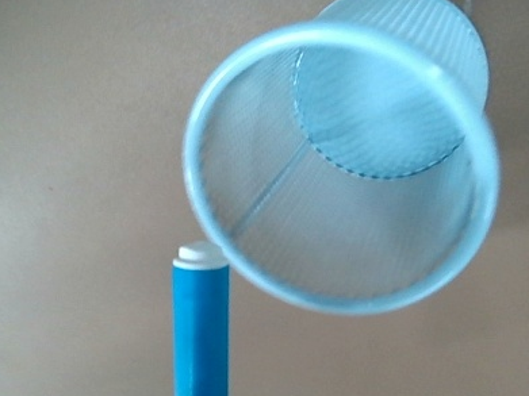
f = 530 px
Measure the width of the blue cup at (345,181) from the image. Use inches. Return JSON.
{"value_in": 3.3}

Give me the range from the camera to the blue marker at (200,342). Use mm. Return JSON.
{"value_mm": 133}

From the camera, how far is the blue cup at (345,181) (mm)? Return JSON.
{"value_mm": 232}

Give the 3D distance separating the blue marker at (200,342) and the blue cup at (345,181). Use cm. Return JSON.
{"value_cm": 12.6}

